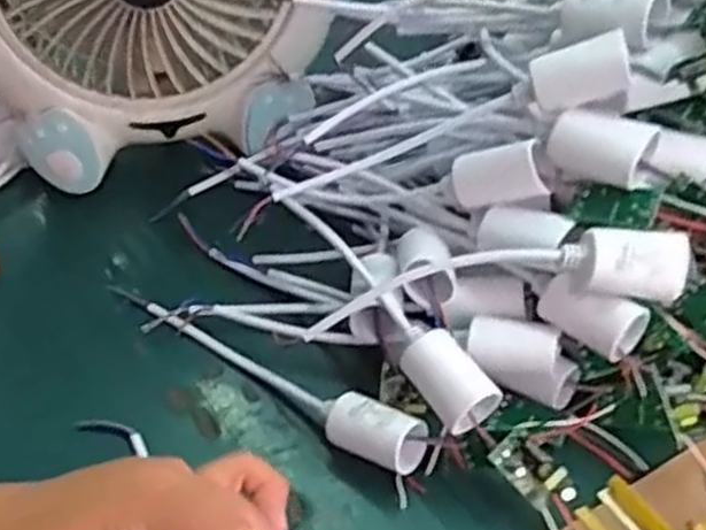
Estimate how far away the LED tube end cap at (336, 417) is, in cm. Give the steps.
Edges: (124, 297), (428, 450)
Physical size ≈ 18.2 cm
Apparent size = √((428 - 124)² + (450 - 297)²) = 340 px
Focal length ≈ 870 px
Distance = focal length · physical size / apparent size = 870 · 18.2 / 340 = 46.6 cm
